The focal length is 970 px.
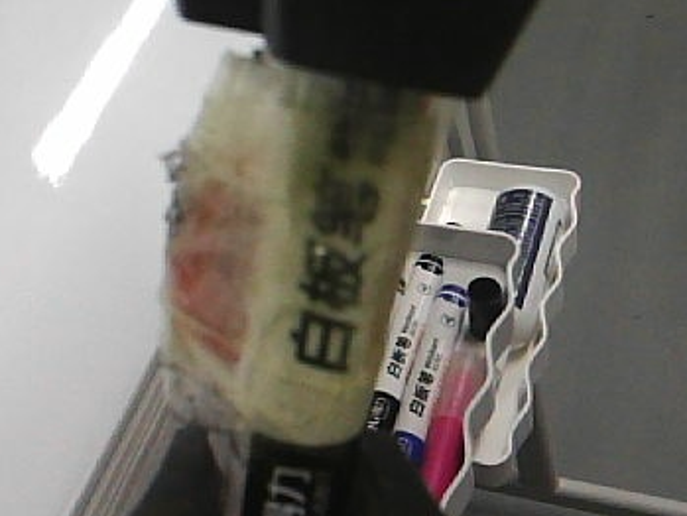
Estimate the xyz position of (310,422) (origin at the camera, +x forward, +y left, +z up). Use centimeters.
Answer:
(10.7, 0.4, -1.8)

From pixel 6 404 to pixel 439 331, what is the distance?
242 millimetres

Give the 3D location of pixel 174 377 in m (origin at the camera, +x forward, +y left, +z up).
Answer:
(0.116, 0.020, -0.014)

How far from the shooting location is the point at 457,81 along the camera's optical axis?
0.280ft

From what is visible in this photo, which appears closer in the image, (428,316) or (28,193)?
(28,193)

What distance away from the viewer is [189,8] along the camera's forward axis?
0.10m

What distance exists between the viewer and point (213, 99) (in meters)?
0.10

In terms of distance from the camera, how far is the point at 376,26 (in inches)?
3.29

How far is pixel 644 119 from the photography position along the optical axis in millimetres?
1484

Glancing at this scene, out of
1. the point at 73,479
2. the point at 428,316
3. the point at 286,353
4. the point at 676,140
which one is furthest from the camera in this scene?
the point at 676,140

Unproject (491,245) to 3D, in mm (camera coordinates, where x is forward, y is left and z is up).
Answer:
(468, -70, 6)

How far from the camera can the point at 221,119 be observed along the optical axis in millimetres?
101

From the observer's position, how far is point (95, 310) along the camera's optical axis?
0.880 ft

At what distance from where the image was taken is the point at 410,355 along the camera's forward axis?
44.5cm

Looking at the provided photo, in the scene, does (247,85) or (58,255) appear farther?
(58,255)

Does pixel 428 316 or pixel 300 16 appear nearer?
pixel 300 16

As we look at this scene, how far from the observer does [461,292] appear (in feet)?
1.51

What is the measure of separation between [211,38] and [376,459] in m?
0.24

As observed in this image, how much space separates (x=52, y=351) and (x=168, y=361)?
0.15m

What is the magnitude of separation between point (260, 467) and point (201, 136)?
3.7cm

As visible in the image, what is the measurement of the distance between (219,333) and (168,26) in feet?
0.73

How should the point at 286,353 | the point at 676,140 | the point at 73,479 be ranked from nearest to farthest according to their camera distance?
the point at 286,353, the point at 73,479, the point at 676,140

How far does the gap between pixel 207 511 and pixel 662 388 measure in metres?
1.19
